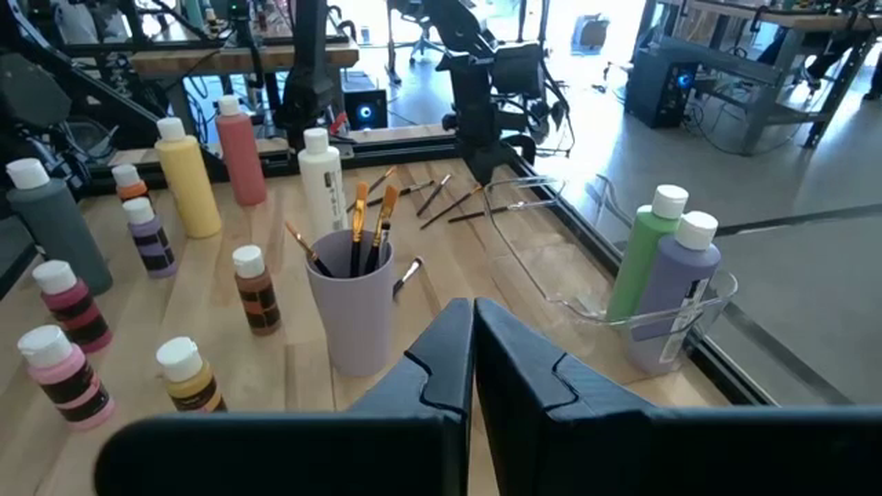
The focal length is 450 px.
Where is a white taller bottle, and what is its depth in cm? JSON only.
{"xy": [320, 157], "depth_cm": 52.8}
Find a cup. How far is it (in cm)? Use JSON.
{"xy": [353, 301], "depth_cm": 38.0}
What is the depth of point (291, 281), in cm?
55.4
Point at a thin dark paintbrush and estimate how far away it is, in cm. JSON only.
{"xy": [317, 262], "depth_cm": 38.8}
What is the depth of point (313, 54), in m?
0.690
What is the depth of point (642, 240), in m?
0.419
